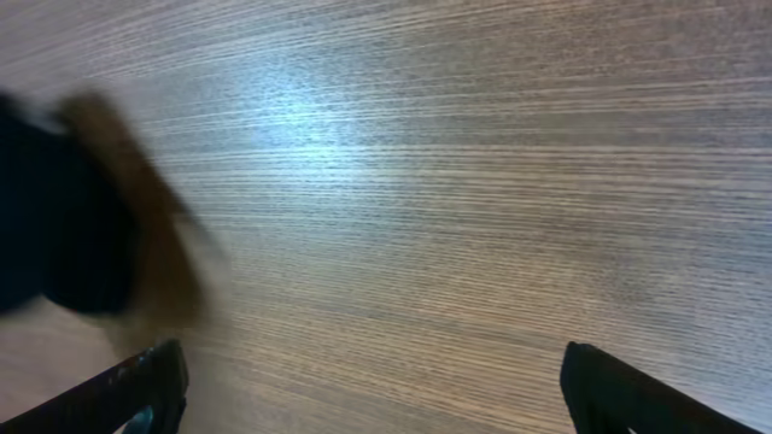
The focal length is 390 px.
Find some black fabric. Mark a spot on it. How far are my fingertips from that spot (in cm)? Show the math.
Where the fingertips would meet: pixel (381, 359), depth ≈ 9.5 cm
Black fabric: pixel (68, 227), depth ≈ 29.4 cm
Ahead = object depth - fingertip depth = 29.4 - 9.5 = 19.9 cm
Right of the fingertips ≈ -23.9 cm
Down from the fingertips ≈ -2.6 cm
Distance = sqrt(ahead^2 + right^2 + down^2) = sqrt(19.9^2 + (-23.9)^2 + (-2.6)^2) = 31.2 cm
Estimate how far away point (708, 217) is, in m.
0.154
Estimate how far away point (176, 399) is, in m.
0.089
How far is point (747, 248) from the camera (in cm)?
15.1
